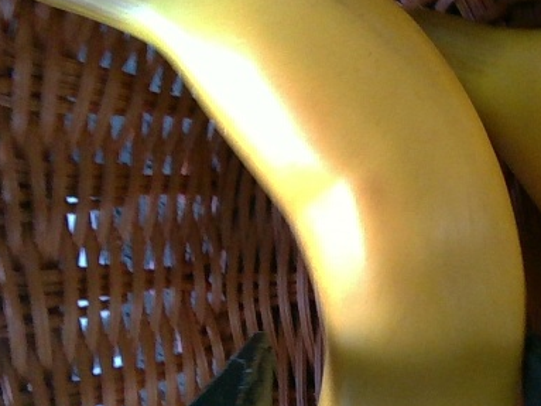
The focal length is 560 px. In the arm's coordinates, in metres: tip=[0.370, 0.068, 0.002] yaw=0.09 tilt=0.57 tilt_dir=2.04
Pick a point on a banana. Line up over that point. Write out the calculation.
Banana: at (336, 101)
Where the gripper would land: (392, 351)
Gap right in the picture ≈ -0.006 m
Gap up in the picture ≈ 0.041 m
Picture right, in the arm's axes = (cos(yaw), sin(yaw)) = (cos(0.09), sin(0.09)) = (0.996, 0.090)
Picture up, in the arm's axes = (-sin(yaw), cos(yaw)) = (-0.090, 0.996)
Move = gap right · picture right + gap up · picture up = -0.006 · (0.996, 0.090) + 0.041 · (-0.090, 0.996) = (-0.010, 0.040) m
Target = tip + move = (0.370, 0.068) + (-0.010, 0.040) = (0.360, 0.108) m
Length of the move = √((-0.010)² + 0.040²) = 0.041 m
Already lined up (within 0.02 m)? 0.041 ≥ 0.02, so no
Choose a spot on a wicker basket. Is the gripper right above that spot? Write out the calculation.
Wicker basket: at (103, 252)
Where the gripper would land: (392, 351)
Gap right in the picture ≈ -0.070 m
Gap up in the picture ≈ 0.014 m
Picture right, in the arm's axes = (cos(yaw), sin(yaw)) = (cos(0.09), sin(0.09)) = (0.996, 0.090)
Picture up, in the arm's axes = (-sin(yaw), cos(yaw)) = (-0.090, 0.996)
Move = gap right · picture right + gap up · picture up = -0.070 · (0.996, 0.090) + 0.014 · (-0.090, 0.996) = (-0.071, 0.008) m
Target = tip + move = (0.370, 0.068) + (-0.071, 0.008) = (0.299, 0.076) m
Length of the move = √((-0.071)² + 0.008²) = 0.071 m
Lined up (within 0.02 m)? 0.071 ≥ 0.02, so no
